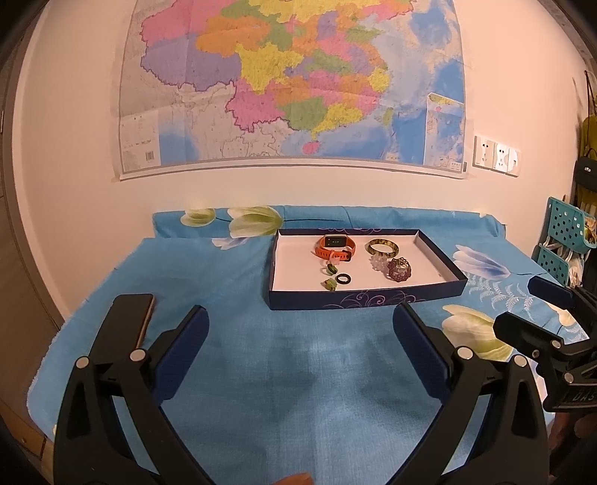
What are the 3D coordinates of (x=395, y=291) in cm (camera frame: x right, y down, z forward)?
(12.5, 6.7, 27.7)

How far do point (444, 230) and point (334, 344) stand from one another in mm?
464

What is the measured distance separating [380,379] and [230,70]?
1.915ft

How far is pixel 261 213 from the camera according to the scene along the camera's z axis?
0.50m

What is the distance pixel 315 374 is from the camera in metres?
0.20

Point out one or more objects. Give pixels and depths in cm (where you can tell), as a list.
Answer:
- dark blue shallow box (366,299): 27.9 cm
- map (291,86): 40.1 cm
- clear bead bracelet (380,262)
- black ring (343,279)
- phone (144,317): 23.7 cm
- orange watch (333,248)

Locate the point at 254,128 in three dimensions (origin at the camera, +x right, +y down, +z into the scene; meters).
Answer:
(-0.097, -0.238, 0.440)

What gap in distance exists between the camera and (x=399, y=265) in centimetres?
35.4

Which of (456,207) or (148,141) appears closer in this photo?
(148,141)

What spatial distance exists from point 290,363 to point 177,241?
14.31 inches

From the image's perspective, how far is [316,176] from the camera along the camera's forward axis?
0.49 metres

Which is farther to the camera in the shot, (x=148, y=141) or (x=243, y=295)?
(x=148, y=141)

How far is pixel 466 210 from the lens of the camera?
0.54 metres

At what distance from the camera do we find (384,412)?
15.4cm

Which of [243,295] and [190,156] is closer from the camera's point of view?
[243,295]

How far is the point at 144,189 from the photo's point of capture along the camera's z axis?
0.48 meters

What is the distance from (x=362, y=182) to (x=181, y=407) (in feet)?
1.71

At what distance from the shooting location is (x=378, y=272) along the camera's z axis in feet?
1.18
